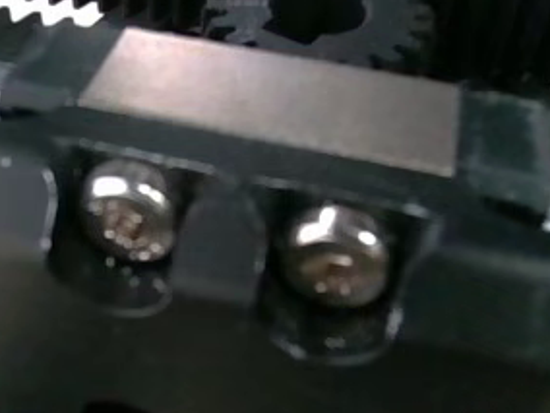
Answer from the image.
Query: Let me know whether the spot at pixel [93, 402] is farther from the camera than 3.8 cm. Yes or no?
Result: yes
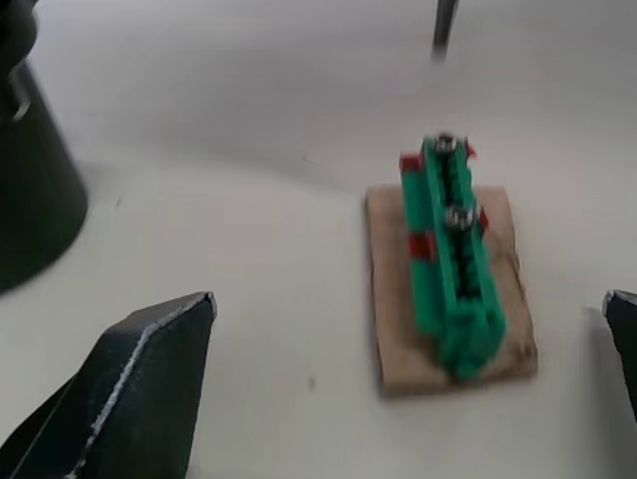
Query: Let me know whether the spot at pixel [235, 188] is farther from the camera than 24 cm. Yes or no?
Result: no
